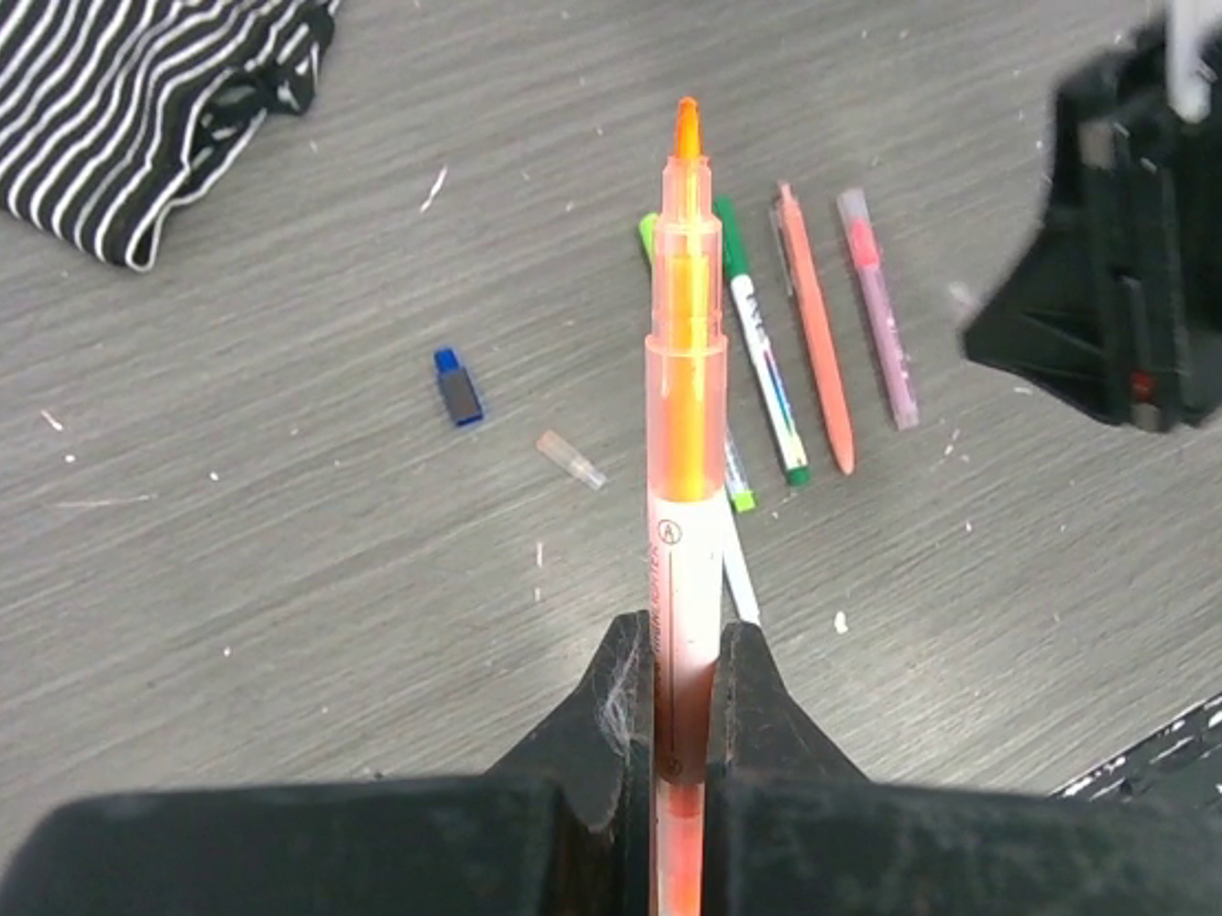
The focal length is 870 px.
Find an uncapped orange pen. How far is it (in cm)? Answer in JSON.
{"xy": [683, 441], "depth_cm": 10.4}
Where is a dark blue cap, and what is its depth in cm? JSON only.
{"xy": [456, 388], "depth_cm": 36.8}
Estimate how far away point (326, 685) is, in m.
0.351
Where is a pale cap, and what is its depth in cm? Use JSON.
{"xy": [571, 459], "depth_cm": 37.8}
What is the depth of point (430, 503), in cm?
36.9
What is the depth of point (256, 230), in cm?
37.4
